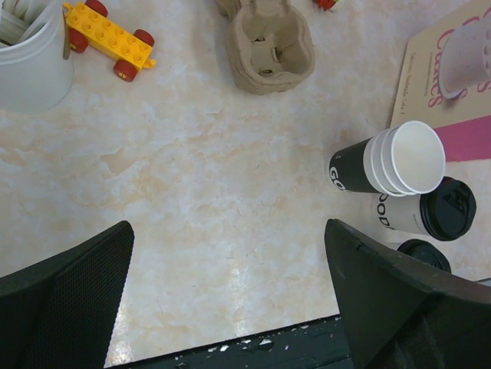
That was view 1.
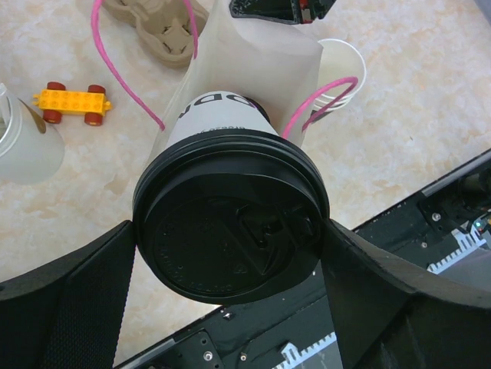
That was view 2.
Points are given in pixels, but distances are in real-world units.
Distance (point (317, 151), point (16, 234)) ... 500 millimetres
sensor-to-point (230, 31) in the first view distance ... 405 millimetres
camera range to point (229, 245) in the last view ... 142 millimetres
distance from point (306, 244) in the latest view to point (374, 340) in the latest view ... 53 millimetres
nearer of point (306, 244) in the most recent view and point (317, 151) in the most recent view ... point (306, 244) in the most recent view
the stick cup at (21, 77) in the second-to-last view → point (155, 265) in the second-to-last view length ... 249 millimetres
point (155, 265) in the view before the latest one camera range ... 410 millimetres
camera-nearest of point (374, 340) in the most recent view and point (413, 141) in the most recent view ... point (374, 340) in the most recent view
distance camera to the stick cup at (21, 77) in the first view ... 277 millimetres
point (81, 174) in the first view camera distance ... 383 millimetres
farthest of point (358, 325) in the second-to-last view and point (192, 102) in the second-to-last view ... point (192, 102) in the second-to-last view
